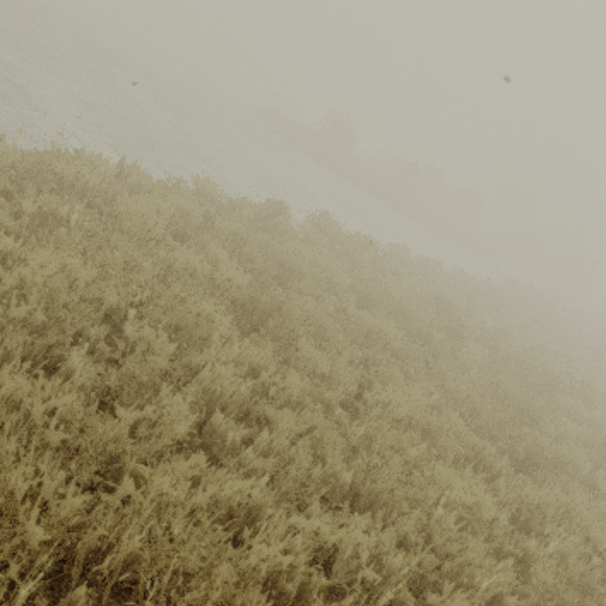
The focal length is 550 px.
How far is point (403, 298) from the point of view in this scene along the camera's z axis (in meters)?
9.92

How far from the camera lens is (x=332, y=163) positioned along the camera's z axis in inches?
1168

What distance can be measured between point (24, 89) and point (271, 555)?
10918 millimetres

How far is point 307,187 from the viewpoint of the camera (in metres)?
20.2

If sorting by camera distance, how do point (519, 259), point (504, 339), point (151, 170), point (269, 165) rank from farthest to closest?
point (519, 259)
point (269, 165)
point (504, 339)
point (151, 170)

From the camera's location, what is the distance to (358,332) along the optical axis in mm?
7839

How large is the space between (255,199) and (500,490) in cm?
950

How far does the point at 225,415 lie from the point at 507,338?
9116 mm

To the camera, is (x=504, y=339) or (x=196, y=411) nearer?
(x=196, y=411)

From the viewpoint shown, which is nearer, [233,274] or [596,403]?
[233,274]

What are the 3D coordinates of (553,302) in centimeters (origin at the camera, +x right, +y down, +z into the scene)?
(1198, -17, 2578)

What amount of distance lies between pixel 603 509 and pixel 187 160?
36.1 feet

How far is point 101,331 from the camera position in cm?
486

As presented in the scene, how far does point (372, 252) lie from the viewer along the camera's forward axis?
12.7 metres

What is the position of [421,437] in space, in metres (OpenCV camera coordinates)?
(1.36, 1.47, 6.39)

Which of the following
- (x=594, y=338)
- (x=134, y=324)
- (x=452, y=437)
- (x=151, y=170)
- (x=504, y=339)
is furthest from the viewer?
(x=594, y=338)

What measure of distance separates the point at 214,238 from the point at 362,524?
4858 mm

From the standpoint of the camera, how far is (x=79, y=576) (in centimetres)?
315

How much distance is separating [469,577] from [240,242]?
16.1 ft

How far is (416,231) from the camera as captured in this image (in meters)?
26.2

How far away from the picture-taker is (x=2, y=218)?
17.3 ft

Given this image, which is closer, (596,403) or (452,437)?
(452,437)
